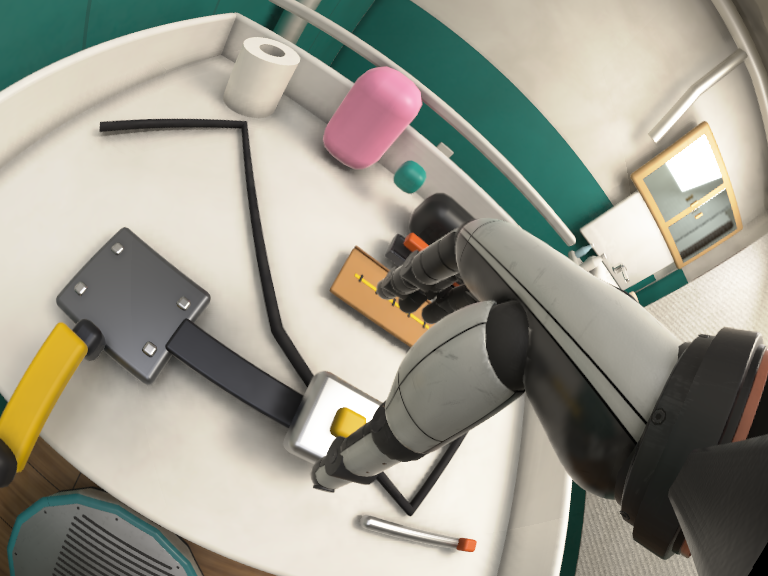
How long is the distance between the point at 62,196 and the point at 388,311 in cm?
48.4

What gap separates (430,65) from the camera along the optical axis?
140.5cm

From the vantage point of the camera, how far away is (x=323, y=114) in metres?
0.604

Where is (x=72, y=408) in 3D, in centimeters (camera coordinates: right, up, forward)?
(-30.0, -11.6, 19.0)

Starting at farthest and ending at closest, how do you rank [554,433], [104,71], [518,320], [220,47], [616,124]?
[616,124], [220,47], [104,71], [518,320], [554,433]

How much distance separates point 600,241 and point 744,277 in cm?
101.4

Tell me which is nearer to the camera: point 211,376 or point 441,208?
point 211,376

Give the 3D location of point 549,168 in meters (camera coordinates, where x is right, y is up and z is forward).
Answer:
(0.955, 0.689, 1.603)

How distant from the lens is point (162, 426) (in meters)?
0.244

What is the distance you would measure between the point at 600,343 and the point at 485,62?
5.779 feet

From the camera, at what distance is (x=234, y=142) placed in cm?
45.3

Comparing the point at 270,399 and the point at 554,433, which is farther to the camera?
the point at 270,399

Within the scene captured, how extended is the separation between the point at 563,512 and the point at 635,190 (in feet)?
6.281

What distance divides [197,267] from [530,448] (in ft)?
1.978

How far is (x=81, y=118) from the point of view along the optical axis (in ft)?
0.954

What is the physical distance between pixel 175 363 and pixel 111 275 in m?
0.114

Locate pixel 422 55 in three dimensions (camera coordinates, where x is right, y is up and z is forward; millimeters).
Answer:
(202, 1217, 1375)

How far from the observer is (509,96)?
1.398 metres

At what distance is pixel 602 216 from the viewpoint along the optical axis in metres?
1.576

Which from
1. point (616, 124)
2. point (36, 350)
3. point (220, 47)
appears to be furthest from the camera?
point (616, 124)

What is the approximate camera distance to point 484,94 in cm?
143.6

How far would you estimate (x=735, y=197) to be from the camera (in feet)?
3.453

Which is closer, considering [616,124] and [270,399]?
[270,399]
